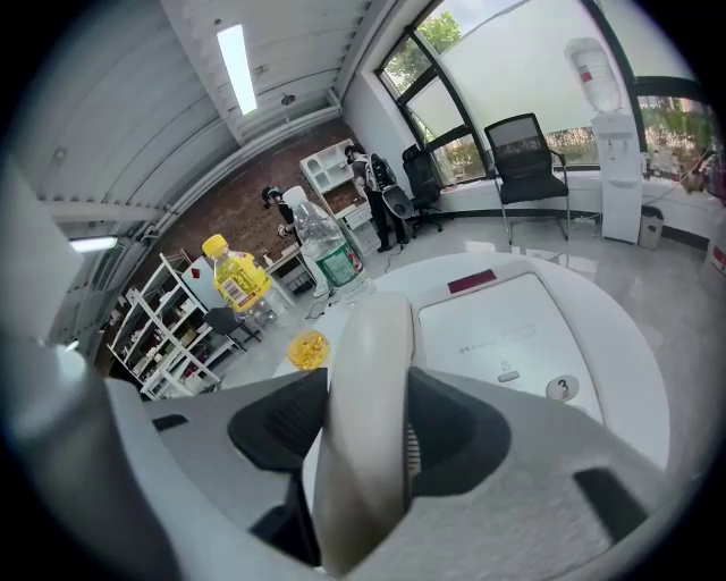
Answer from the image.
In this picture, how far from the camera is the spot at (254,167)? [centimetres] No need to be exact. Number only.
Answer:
237
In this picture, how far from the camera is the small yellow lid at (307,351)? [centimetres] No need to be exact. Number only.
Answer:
23
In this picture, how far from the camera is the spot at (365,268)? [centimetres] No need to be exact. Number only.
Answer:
244
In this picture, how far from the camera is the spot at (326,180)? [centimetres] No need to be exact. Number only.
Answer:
267
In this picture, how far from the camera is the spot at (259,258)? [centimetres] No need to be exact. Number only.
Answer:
286
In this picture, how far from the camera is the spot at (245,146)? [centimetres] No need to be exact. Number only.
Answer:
192
